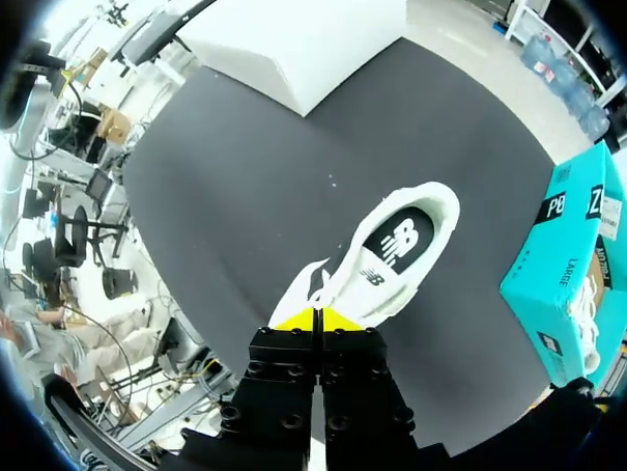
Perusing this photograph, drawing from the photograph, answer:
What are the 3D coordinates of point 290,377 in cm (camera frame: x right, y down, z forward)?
(-0.8, 4.9, 6.4)

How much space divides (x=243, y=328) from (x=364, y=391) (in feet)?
1.00

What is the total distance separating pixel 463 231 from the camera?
10.07 inches

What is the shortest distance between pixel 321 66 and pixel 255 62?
93 mm

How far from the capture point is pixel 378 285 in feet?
0.59

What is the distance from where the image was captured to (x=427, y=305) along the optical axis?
10.29 inches

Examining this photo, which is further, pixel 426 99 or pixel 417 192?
pixel 426 99

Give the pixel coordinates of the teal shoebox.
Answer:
[568, 274]

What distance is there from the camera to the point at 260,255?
1.033 ft

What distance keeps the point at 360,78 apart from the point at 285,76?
162mm

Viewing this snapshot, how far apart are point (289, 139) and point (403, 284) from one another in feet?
0.87

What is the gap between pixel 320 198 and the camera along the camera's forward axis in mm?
301

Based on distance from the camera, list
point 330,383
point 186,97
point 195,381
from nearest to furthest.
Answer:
point 330,383
point 186,97
point 195,381

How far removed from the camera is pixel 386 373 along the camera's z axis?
63 mm

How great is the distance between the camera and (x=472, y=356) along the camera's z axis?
0.778ft

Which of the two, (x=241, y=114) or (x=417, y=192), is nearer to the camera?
(x=417, y=192)

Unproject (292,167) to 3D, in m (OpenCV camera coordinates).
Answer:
(-0.031, -0.100, 0.314)

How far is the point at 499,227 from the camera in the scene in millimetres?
242
